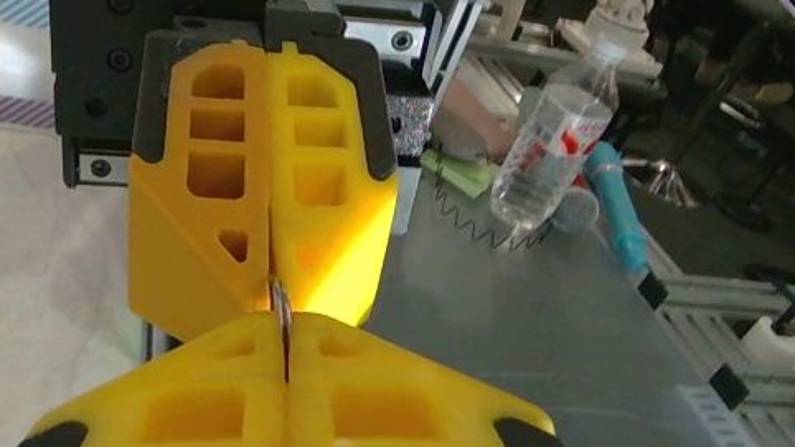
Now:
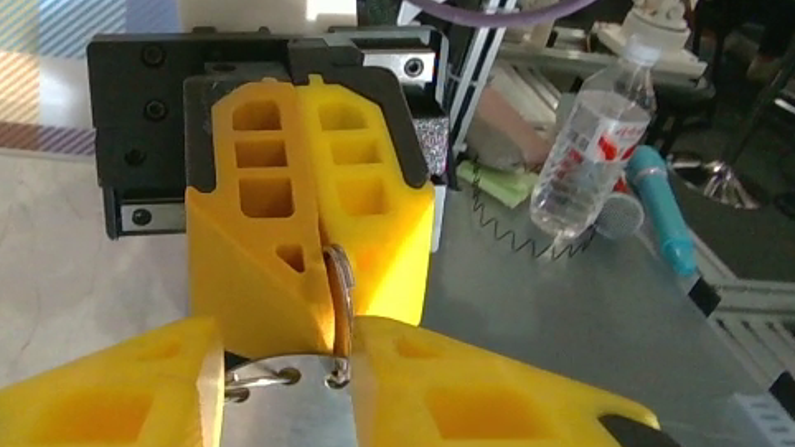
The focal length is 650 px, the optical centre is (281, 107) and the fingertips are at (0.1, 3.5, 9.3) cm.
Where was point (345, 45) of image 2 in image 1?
[328, 11]
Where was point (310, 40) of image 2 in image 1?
[292, 2]
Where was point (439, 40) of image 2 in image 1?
[433, 13]
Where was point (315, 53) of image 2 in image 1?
[294, 17]
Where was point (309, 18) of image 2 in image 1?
out of view
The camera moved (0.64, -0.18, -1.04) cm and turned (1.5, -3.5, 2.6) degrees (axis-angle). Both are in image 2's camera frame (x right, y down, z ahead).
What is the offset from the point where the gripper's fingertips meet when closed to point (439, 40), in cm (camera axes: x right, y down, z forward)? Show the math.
Same point in image 1: (433, 13)
Lens distortion: small
Without the rotation = (433, 13) rotated by (-1.5, 3.5, -2.6) degrees = (471, 21)
Parallax in x = 471 − 439 = 32 px
Pixels from centre = 471 − 281 = 190 px
Depth = (focal length × move right − pixels from centre × move ahead) / parallax = (650 × 0.64 − 190 × (-1.04)) / 32 = (416 − (-197.6)) / 32 = 613.6 / 32 = 19.2 cm
Right of the camera = (x − centre x) × depth / focal length = (439 − 281) × 19.2 / 650 = 4.7 cm
Down from the camera = (y − centre y) × depth / focal length = (40 − 107) × 19.2 / 650 = -2.0 cm
Offset = (right, down, depth) − fingertips = (4.7, -2.0, 19.2) − (0.1, 3.5, 9.3) = (4.6, -5.5, 9.9) cm
Between the fingers? no
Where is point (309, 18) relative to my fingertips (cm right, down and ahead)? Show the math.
Same point in image 1: out of view, so can't triangulate
Estimated depth ≈ 18.2 cm
Right of the camera = (x − centre x) × depth / focal length = (309 − 281) × 18.2 / 650 = 0.8 cm
Down from the camera = (y − centre y) × depth / focal length = (18 − 107) × 18.2 / 650 = -2.5 cm
Offset = (right, down, depth) − fingertips = (0.8, -2.5, 18.2) − (0.1, 3.5, 9.3) = (0.7, -6.0, 8.9) cm
Between the fingers? no
